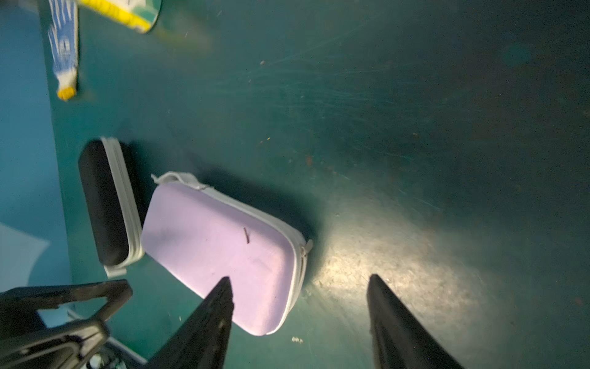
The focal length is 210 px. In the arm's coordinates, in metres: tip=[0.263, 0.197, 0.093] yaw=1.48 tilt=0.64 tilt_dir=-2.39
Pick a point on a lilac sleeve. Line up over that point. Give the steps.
Lilac sleeve: at (223, 252)
Where the gripper would land: (346, 237)
Offset right in the picture: about -0.089 m
Offset up in the picture: about -0.014 m
Picture right, in the arm's axes = (cos(yaw), sin(yaw)) = (cos(1.48), sin(1.48)) = (0.091, 0.996)
Picture up, in the arm's axes = (-sin(yaw), cos(yaw)) = (-0.996, 0.091)
Move = offset right * picture right + offset up * picture up = -0.089 * (0.091, 0.996) + (-0.014) * (-0.996, 0.091) = (0.006, -0.090) m
Goal = tip + move = (0.263, 0.197) + (0.006, -0.090) = (0.269, 0.107) m
Distance to move = sqrt(0.006^2 + (-0.090)^2) = 0.090 m
Lined up before moving (within 0.02 m)? 0.090 >= 0.02, so no
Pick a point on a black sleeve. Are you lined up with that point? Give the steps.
Black sleeve: at (102, 205)
Where the gripper would land: (346, 237)
Offset right in the picture: about -0.331 m
Offset up in the picture: about -0.002 m
Picture right, in the arm's axes = (cos(yaw), sin(yaw)) = (cos(1.48), sin(1.48)) = (0.091, 0.996)
Picture up, in the arm's axes = (-sin(yaw), cos(yaw)) = (-0.996, 0.091)
Move = offset right * picture right + offset up * picture up = -0.331 * (0.091, 0.996) + (-0.002) * (-0.996, 0.091) = (-0.028, -0.330) m
Goal = tip + move = (0.263, 0.197) + (-0.028, -0.330) = (0.235, -0.133) m
Distance to move = sqrt((-0.028)^2 + (-0.330)^2) = 0.331 m
Lined up (within 0.02 m)? 0.331 >= 0.02, so no
